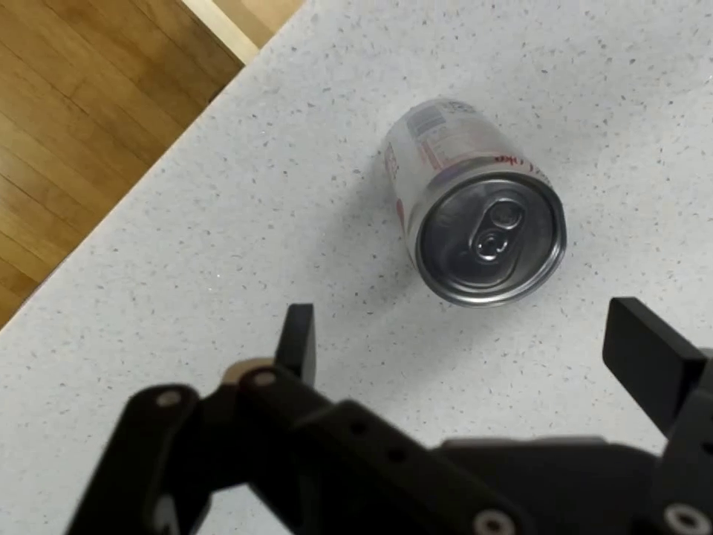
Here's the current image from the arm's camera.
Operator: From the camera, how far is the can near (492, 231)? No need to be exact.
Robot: It's about 7 inches away.
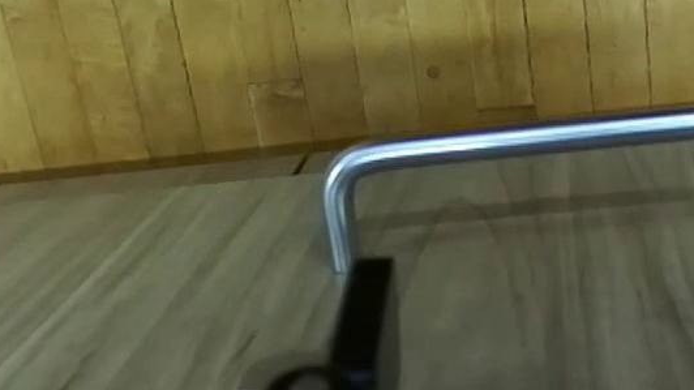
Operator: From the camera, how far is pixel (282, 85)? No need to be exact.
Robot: It's about 39 inches away.
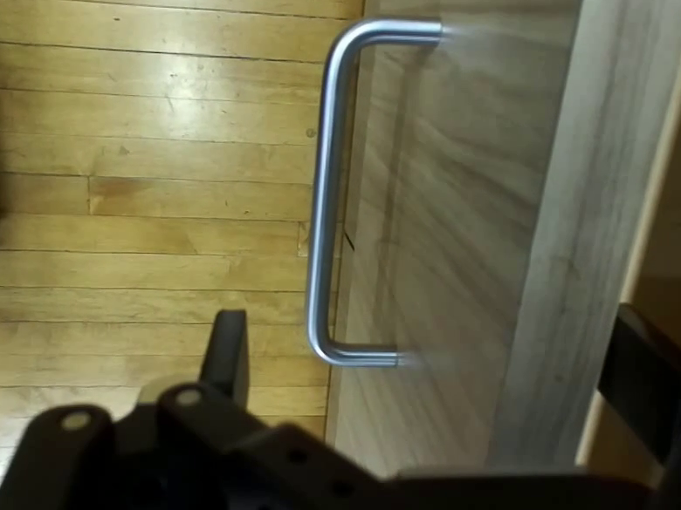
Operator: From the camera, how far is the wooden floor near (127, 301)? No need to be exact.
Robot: It's about 40 inches away.
